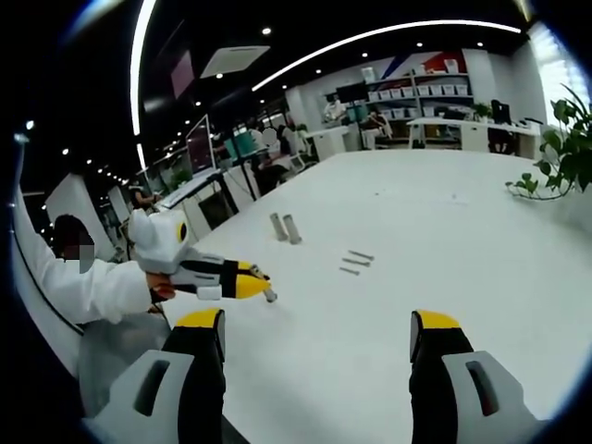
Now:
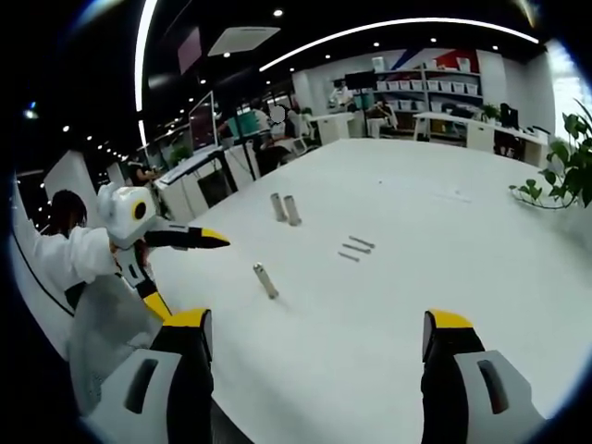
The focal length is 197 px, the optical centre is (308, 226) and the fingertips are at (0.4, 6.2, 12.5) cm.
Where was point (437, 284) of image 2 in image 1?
[435, 289]
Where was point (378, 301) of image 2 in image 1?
[379, 311]
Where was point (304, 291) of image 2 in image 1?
[308, 307]
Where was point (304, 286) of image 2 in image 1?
[308, 302]
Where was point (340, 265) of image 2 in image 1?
[341, 280]
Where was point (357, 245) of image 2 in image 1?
[356, 259]
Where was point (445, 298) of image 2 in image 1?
[442, 301]
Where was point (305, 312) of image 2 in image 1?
[310, 327]
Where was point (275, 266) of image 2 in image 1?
[279, 285]
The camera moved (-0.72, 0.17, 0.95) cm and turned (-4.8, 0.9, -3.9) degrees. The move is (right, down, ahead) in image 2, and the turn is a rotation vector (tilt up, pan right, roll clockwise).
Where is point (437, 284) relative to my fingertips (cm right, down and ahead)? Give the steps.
In image 1: (435, 289)
Lens distortion: too large to triangulate
Estimated depth ≈ 22.3 cm
Right of the camera ≈ 18.1 cm
Down from the camera ≈ 8.1 cm
Offset = (right, down, depth) − fingertips = (18.1, 8.1, 22.3) − (0.4, 6.2, 12.5) = (17.7, 1.9, 9.8) cm
Would closing now pinch that exact spot? no
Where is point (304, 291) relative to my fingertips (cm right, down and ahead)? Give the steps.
In image 1: (308, 307)
Lens distortion: small
Without the rotation = (308, 307) rotated by (4.8, -0.9, 3.9) degrees = (300, 288)
Disparity in x = 300 − 304 = -4 px, too small to triangulate
Estimated depth ≈ 27.5 cm
Right of the camera ≈ -0.5 cm
Down from the camera ≈ 9.5 cm
Offset = (right, down, depth) − fingertips = (-0.5, 9.5, 27.5) − (0.4, 6.2, 12.5) = (-0.9, 3.3, 15.0) cm
Would closing now pinch that exact spot? no
